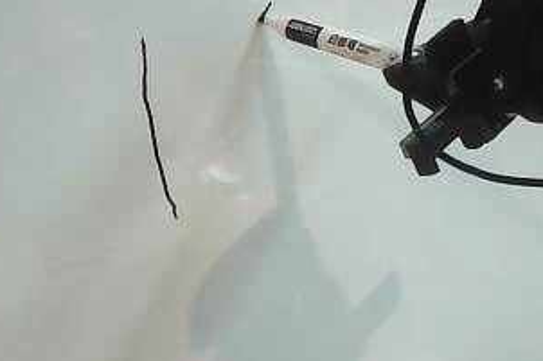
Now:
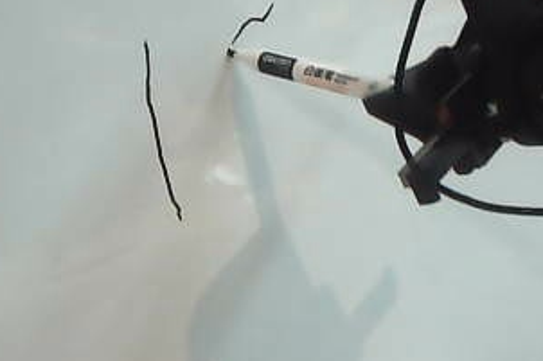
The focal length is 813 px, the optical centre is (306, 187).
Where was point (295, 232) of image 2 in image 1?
[291, 231]
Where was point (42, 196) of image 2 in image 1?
[37, 193]
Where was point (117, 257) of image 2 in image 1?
[113, 255]
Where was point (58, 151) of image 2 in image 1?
[54, 148]
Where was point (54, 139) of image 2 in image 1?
[50, 135]
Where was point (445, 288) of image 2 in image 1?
[440, 288]
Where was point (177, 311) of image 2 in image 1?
[172, 309]
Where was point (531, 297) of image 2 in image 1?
[526, 297]
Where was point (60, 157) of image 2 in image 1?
[55, 153]
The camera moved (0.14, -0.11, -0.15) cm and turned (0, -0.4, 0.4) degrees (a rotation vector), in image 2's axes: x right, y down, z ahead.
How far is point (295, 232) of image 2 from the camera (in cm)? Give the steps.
In image 1: (291, 231)
Lens distortion: small
Without the rotation = (291, 231) rotated by (0, 0.4, -0.4) degrees = (297, 231)
Disparity in x = 297 − 295 = 2 px, too small to triangulate
Depth by eye ≈ 58.5 cm
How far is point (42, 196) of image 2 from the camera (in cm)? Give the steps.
In image 1: (37, 193)
Lens distortion: small
Without the rotation = (37, 193) rotated by (0, 0.4, -0.4) degrees = (43, 195)
Disparity in x = 43 − 42 = 1 px, too small to triangulate
Depth by eye ≈ 49.4 cm
